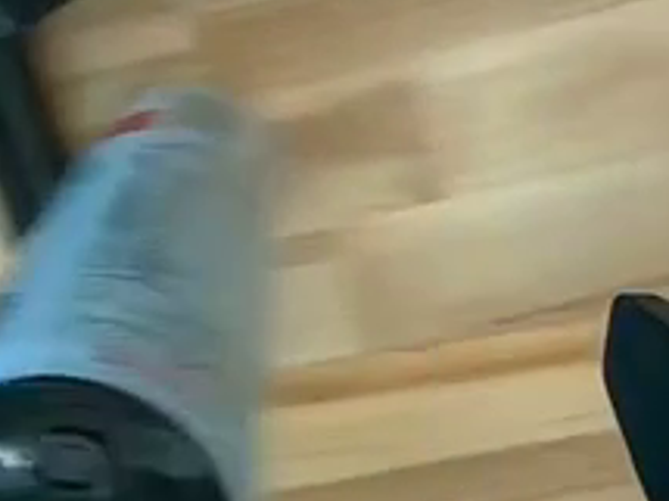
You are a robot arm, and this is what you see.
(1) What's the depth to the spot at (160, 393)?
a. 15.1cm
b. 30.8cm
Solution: a. 15.1cm
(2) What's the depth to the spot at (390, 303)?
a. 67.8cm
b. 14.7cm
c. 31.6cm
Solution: c. 31.6cm
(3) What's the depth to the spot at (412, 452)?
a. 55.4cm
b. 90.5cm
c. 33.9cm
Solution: c. 33.9cm
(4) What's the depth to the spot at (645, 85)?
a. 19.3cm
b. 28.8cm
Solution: b. 28.8cm
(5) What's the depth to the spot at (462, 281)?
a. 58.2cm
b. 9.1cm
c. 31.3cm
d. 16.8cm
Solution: c. 31.3cm
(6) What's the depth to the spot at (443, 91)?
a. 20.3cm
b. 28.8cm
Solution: b. 28.8cm
